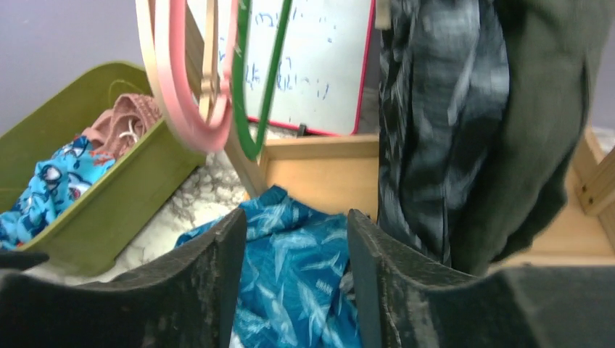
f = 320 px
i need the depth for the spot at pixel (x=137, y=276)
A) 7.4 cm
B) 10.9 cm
A

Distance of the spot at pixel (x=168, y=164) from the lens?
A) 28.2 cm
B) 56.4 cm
B

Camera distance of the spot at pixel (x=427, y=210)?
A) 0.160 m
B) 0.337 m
A

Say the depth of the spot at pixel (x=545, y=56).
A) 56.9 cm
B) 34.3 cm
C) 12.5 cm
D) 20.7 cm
C

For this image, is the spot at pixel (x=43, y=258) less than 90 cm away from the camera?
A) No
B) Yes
B

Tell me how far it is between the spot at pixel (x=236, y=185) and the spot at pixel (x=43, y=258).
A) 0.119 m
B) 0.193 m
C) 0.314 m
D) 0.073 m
C

